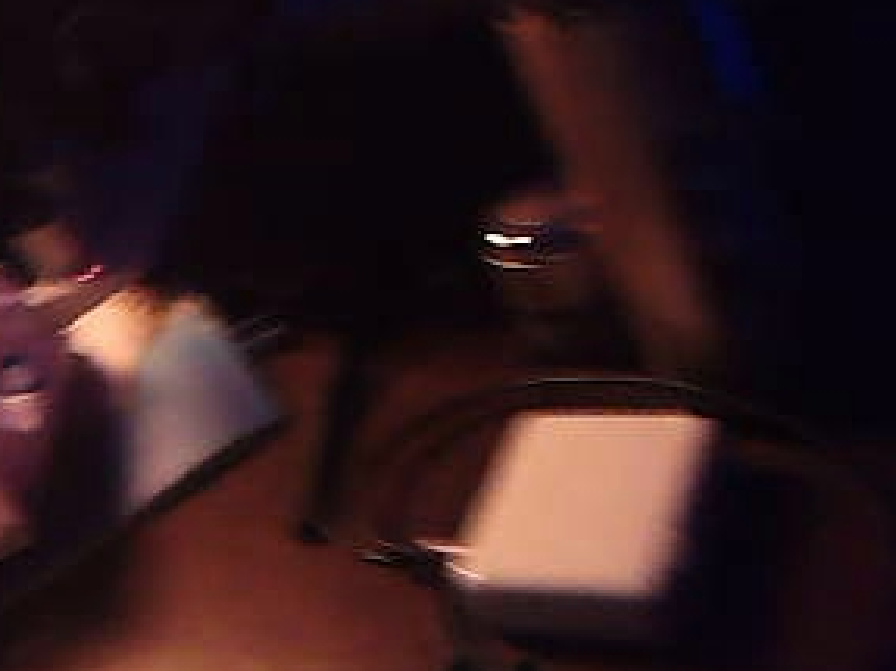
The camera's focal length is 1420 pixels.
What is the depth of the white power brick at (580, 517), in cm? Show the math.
Actual size ≈ 8.3 cm
Edges: (559, 637), (599, 413)
Size in pixels = √((599 - 559)² + (637 - 413)²) = 228 px
Distance = focal length × actual size / size in pixels = 1420 × 8.3 / 228 = 51.7 cm
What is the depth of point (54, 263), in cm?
75.3
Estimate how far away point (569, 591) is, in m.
0.471
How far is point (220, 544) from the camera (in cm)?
58.8
